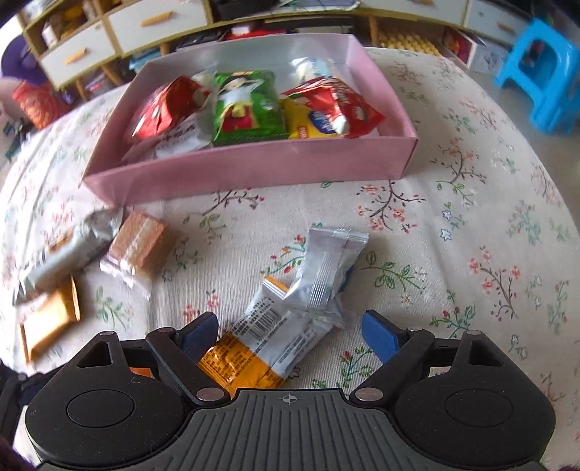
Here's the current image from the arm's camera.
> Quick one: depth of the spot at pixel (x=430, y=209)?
0.184 m
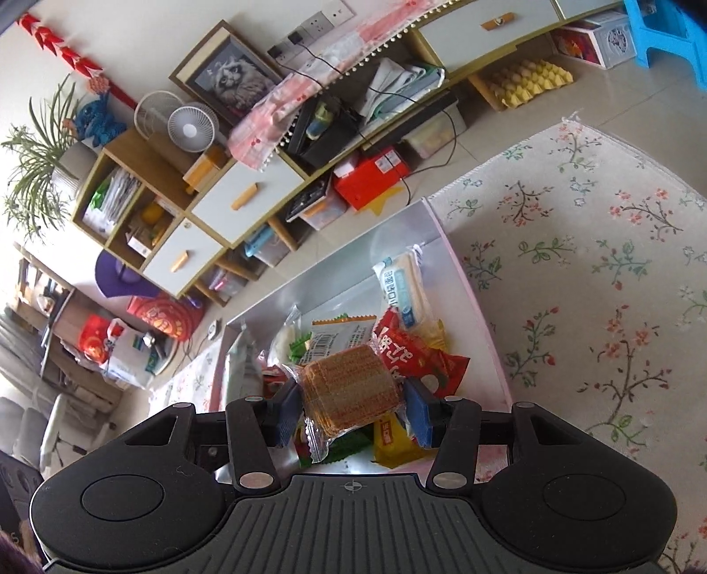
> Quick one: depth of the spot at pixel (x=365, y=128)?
0.866 m
